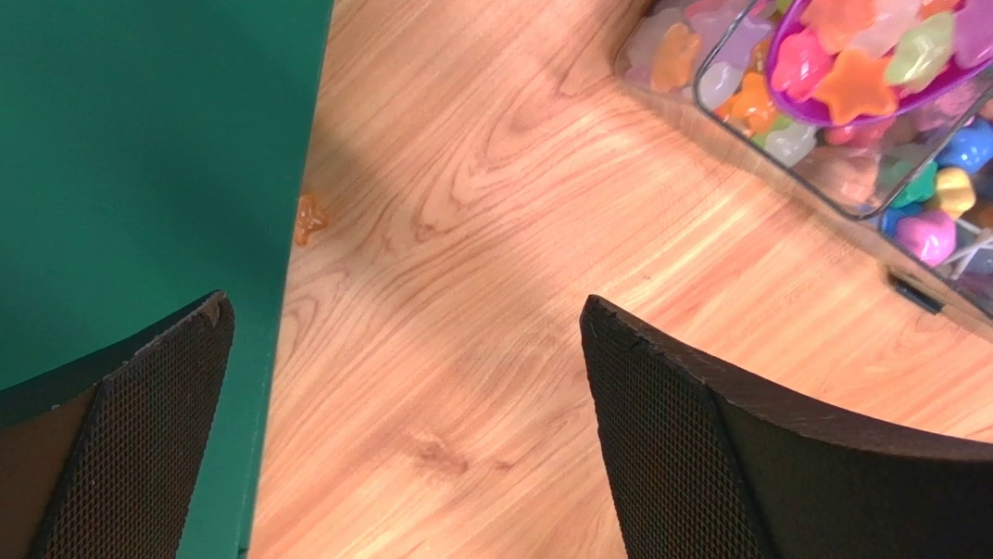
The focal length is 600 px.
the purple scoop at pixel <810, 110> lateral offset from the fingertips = 141 millimeters right
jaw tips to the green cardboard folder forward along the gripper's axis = 75 millimeters
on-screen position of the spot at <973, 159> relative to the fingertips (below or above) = above
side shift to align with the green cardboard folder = 100 millimeters left
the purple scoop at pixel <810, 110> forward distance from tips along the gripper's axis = 87 millimeters
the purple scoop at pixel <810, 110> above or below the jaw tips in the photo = above
